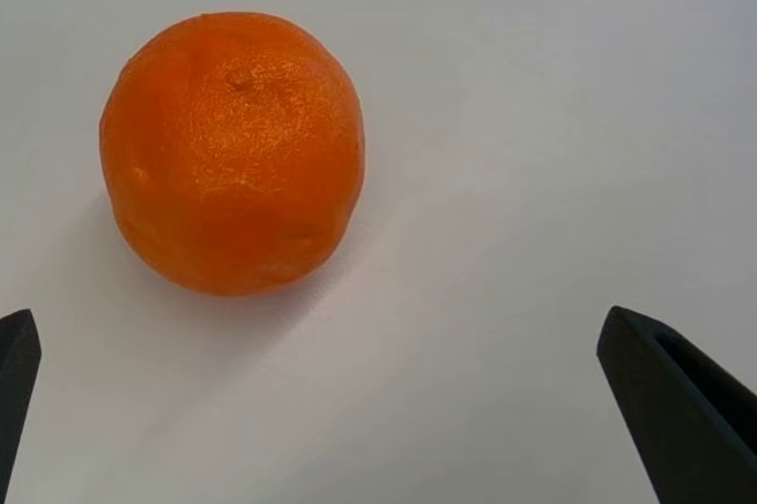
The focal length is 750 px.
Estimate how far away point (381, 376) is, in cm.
24.7
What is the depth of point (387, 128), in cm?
26.5
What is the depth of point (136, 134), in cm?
18.5
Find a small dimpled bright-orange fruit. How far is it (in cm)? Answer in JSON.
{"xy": [232, 154], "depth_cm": 17.9}
